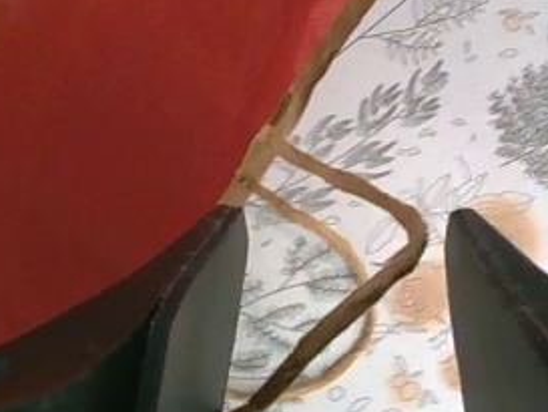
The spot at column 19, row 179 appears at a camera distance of 8.1 in.
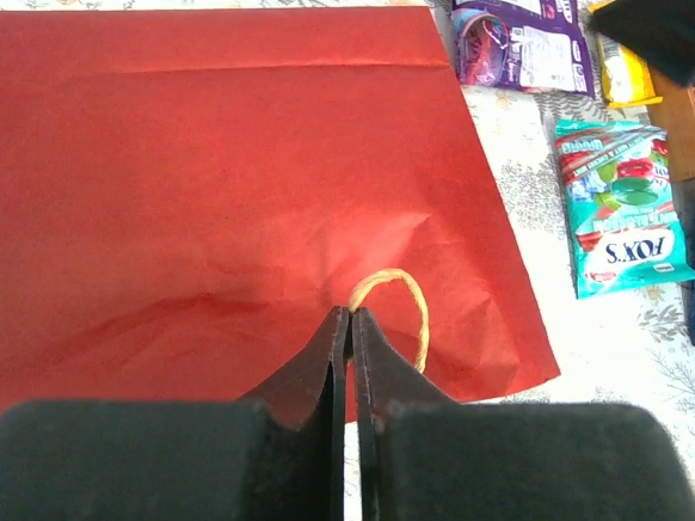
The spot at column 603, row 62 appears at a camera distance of 19.1 in.
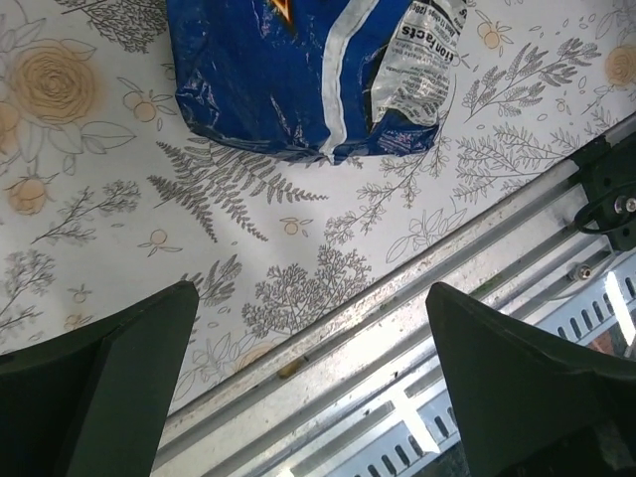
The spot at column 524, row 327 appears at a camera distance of 3.9 in.
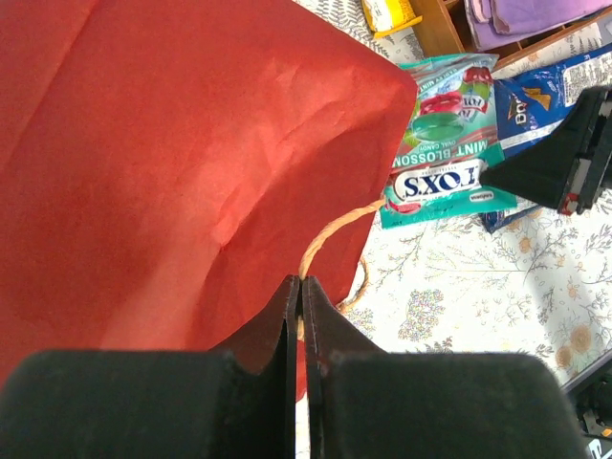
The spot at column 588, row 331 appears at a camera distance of 20.3 in.
